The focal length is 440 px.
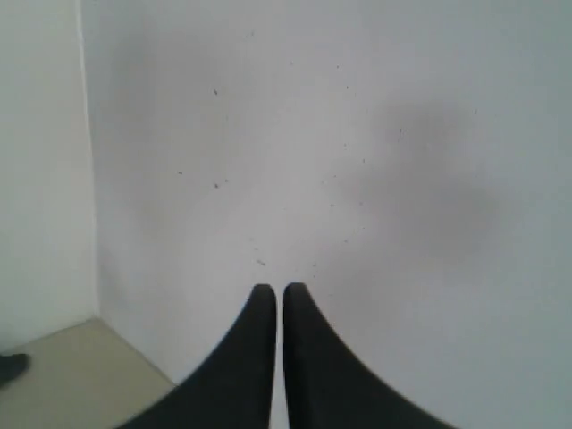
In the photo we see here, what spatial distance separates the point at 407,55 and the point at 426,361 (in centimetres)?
29.0

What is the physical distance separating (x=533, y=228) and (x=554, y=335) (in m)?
0.088

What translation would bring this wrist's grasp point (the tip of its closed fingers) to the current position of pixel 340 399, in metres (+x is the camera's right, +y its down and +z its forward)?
(0.009, -0.001, -0.053)

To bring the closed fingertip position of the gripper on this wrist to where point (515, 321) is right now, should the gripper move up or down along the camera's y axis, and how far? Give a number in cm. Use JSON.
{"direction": "down", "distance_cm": 7.0}

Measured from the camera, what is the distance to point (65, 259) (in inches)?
37.18

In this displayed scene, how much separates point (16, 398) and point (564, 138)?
91.4 cm

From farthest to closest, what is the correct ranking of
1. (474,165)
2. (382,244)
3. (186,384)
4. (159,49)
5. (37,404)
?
(37,404)
(159,49)
(382,244)
(474,165)
(186,384)

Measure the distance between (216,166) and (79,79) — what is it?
43.5 centimetres

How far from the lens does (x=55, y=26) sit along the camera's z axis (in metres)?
0.799

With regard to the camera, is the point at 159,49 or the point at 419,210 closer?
the point at 419,210

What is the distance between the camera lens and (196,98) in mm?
599

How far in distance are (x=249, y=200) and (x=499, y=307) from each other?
311 mm

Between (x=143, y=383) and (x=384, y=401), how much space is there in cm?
89.0

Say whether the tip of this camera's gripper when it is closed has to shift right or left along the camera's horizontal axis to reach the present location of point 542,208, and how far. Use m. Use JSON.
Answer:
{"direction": "right", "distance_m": 0.191}

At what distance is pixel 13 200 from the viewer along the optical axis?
0.833m

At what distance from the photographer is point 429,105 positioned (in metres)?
0.370

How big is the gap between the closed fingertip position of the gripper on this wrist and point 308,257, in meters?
0.401

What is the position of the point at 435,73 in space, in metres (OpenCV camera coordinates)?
(0.123, -0.100, 0.360)

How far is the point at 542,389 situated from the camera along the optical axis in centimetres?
36.4

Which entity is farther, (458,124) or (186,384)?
(458,124)

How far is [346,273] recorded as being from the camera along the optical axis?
484mm

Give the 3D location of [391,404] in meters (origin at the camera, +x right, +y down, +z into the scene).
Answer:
(0.016, 0.031, 0.065)

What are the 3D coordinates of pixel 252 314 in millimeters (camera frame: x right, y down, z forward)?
(-7, 26, 98)

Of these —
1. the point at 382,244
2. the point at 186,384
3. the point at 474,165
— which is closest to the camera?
the point at 186,384

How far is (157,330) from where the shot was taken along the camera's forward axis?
830 mm

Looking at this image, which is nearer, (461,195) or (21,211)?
(461,195)

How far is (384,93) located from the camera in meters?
0.396
